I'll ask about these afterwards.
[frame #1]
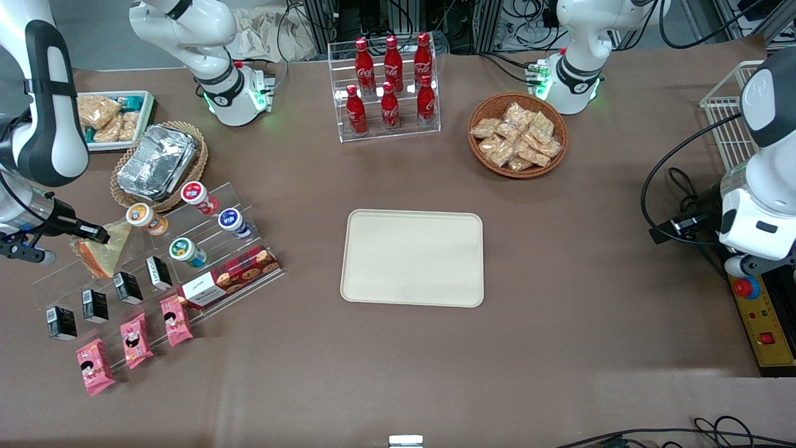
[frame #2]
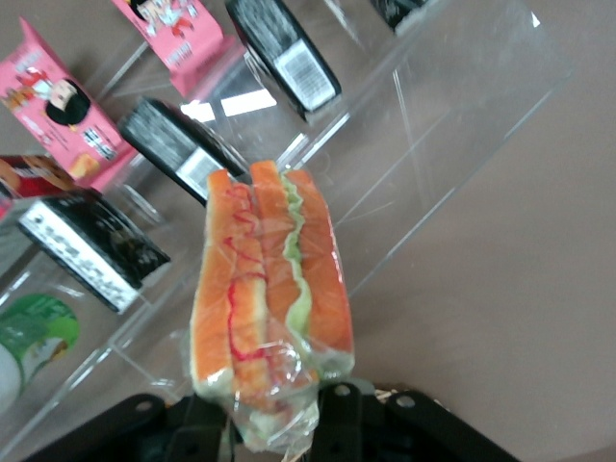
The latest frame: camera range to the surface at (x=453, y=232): 36.1 centimetres.
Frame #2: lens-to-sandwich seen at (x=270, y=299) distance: 11.9 centimetres.
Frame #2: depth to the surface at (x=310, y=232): 14.7 centimetres.
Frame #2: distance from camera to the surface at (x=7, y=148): 32.6 centimetres.
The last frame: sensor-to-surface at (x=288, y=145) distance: 33.5 centimetres.
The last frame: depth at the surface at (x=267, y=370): 10.6 centimetres.
